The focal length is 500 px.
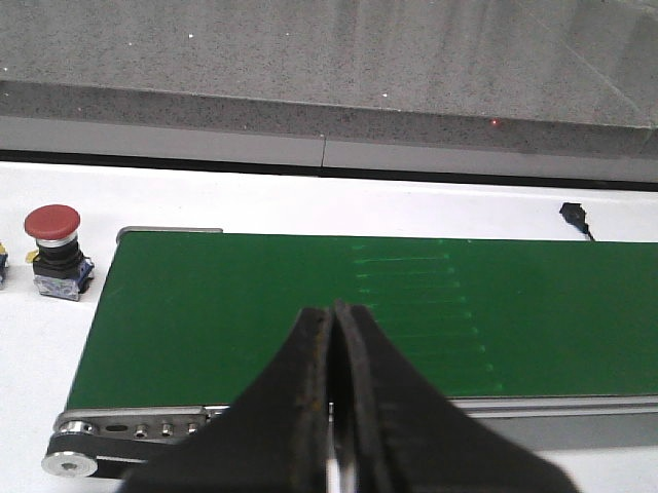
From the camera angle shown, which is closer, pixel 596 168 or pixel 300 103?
pixel 300 103

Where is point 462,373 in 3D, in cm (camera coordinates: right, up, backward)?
(8.7, -9.8, -33.2)

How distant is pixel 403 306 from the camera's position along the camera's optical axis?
0.37 m

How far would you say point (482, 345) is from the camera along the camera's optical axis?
0.35 metres

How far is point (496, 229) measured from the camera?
56.3 cm

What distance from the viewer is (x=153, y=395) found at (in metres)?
0.29

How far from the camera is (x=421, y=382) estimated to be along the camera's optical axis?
0.08 metres

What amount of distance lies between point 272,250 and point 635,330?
0.916ft

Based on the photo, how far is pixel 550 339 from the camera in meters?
0.36

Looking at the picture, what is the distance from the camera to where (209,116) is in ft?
1.77

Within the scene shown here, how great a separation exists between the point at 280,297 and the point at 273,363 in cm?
27.7

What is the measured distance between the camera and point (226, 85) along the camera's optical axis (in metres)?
0.54

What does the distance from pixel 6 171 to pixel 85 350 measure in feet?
1.08

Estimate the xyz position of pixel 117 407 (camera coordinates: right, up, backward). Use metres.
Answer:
(-0.120, -0.104, -0.287)

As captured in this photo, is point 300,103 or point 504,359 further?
point 300,103

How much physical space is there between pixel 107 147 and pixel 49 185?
7.2cm

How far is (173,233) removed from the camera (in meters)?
0.40

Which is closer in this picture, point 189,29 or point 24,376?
point 24,376

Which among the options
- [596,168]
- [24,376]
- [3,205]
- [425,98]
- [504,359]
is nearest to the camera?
[504,359]

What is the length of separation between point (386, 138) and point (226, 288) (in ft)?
0.94

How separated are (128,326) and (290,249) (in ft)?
0.43

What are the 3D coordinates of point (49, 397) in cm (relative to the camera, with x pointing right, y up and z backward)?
(-19.9, -12.4, -36.1)

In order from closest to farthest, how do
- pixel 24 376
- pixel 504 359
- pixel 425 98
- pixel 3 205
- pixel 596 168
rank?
pixel 504 359 → pixel 24 376 → pixel 3 205 → pixel 425 98 → pixel 596 168
